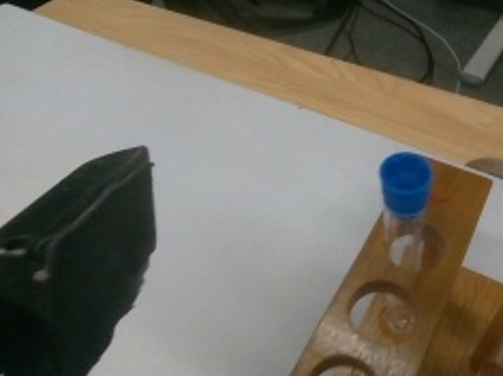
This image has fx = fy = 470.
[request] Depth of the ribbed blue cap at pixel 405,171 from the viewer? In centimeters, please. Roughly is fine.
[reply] 15 cm
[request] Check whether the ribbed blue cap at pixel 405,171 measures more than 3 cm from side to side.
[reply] no
